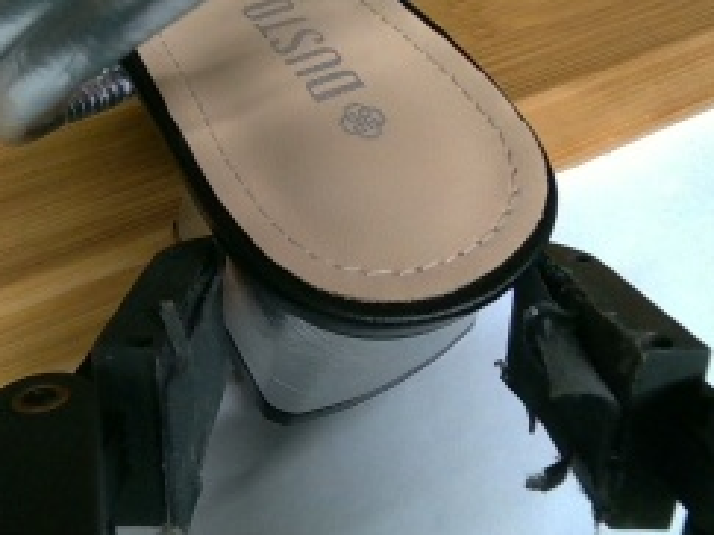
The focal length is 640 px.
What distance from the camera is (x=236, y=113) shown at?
0.296ft

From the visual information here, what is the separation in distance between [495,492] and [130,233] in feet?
0.319

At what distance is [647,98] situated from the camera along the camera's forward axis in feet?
0.595

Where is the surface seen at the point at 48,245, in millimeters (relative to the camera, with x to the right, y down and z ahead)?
(-67, -5, 135)

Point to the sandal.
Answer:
(342,124)

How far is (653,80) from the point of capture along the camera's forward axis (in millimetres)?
184

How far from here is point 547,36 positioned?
0.189m

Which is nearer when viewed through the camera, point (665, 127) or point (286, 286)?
point (286, 286)

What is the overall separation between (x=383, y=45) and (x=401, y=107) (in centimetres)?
1.4

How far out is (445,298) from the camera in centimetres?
7.8

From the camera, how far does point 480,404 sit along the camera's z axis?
146 millimetres

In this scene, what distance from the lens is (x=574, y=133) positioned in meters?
0.171

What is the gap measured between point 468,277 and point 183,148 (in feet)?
0.138

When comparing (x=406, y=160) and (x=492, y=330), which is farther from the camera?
(x=492, y=330)

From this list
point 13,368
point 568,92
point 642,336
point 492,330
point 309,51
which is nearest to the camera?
point 642,336

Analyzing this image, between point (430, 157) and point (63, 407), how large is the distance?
56 mm

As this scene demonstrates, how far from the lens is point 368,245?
0.262 ft

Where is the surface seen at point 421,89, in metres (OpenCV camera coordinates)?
(0.009, -0.026, 0.095)
